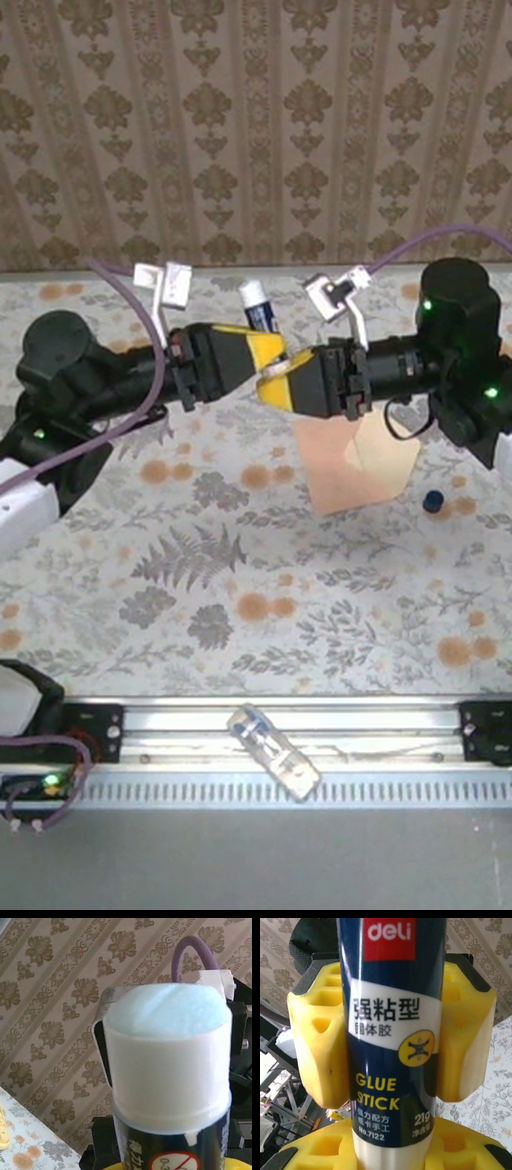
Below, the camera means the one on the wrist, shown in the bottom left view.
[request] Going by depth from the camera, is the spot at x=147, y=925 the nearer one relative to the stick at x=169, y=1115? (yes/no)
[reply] No.
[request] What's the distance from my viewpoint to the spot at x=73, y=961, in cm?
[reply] Approximately 74.0 cm.
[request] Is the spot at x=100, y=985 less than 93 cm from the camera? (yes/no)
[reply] Yes.
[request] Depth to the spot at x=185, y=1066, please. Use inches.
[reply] Approximately 2.0 in.
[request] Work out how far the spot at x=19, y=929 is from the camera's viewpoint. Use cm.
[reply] Approximately 75.8 cm.
